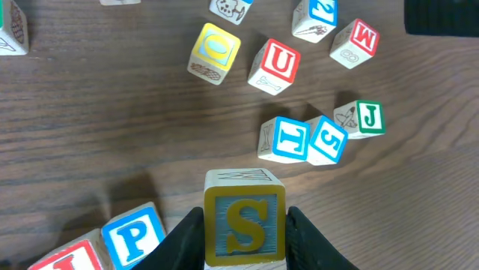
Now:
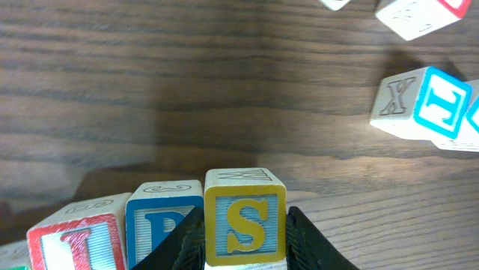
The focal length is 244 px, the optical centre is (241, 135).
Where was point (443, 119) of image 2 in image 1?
[294, 148]
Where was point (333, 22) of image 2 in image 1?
[218, 92]
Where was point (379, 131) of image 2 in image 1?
[266, 161]
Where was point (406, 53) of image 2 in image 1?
[275, 104]
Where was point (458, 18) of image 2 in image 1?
[290, 83]
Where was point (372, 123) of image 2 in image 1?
[259, 157]
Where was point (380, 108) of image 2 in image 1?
[261, 146]
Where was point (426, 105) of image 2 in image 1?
[281, 141]
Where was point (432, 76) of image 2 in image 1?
[281, 121]
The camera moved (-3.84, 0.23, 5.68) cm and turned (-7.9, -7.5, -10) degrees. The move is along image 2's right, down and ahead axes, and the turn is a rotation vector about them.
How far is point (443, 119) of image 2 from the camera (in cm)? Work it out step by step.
Same point in image 1: (294, 148)
Lens distortion: small
Without the rotation = (294, 148) rotated by (7.9, 7.5, 10) degrees = (328, 127)
Shift in x = 328 − 443 = -115 px
Pixels from centre = 328 − 241 = 87 px
Depth = (focal length × move right − pixels from centre × move ahead) / shift = (244 × (-3.84) − 87 × 5.68) / (-115) = (-936.96 − 494.16) / (-115) = -1431.12 / (-115) = 12.4 cm
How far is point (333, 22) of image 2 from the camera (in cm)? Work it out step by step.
Same point in image 1: (218, 92)
Lens distortion: small
Without the rotation = (218, 92) rotated by (7.9, 7.5, 10) degrees = (261, 56)
Shift in x = 261 − 333 = -72 px
Pixels from centre = 261 − 241 = 20 px
Depth = (focal length × move right − pixels from centre × move ahead) / shift = (244 × (-3.84) − 20 × 5.68) / (-72) = (-936.96 − 113.6) / (-72) = -1050.56 / (-72) = 14.6 cm
